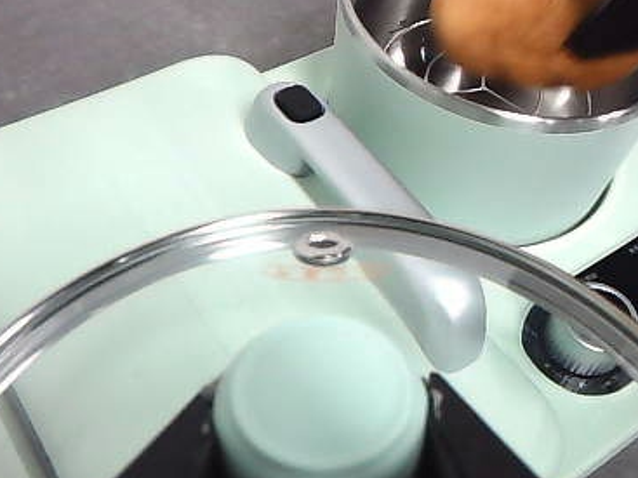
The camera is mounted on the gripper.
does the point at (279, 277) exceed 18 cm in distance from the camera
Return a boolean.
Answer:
True
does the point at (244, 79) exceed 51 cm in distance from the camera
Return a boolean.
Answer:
False
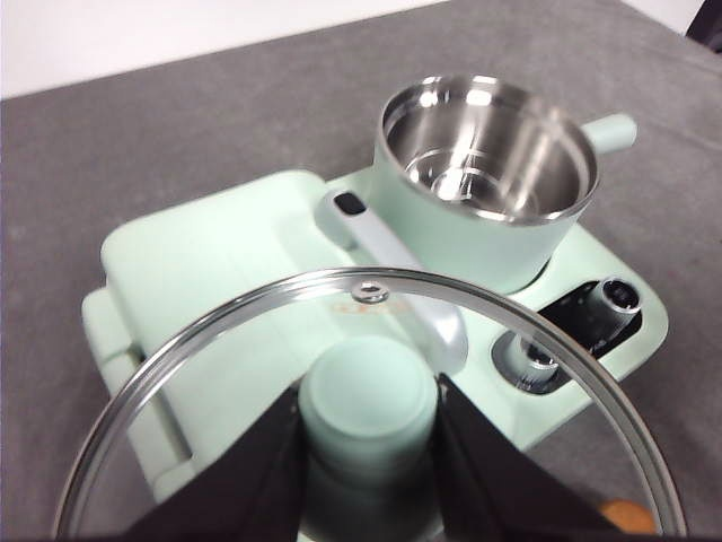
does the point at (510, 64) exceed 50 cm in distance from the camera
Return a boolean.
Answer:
True
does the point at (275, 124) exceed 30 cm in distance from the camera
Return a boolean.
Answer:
True
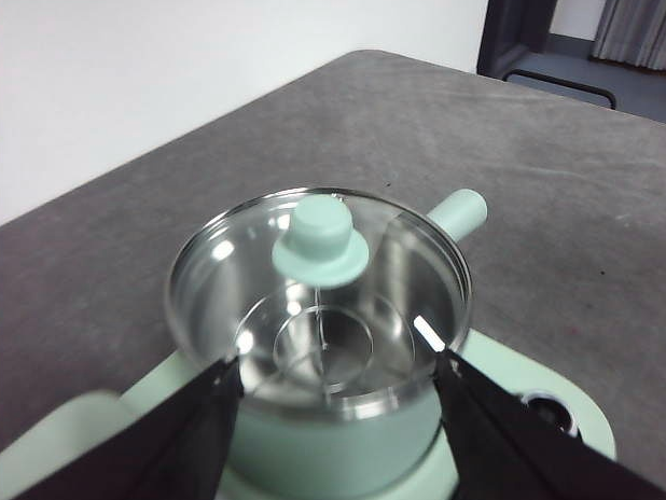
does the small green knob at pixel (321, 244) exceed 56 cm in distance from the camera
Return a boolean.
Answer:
False
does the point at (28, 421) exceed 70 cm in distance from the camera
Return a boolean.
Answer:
False
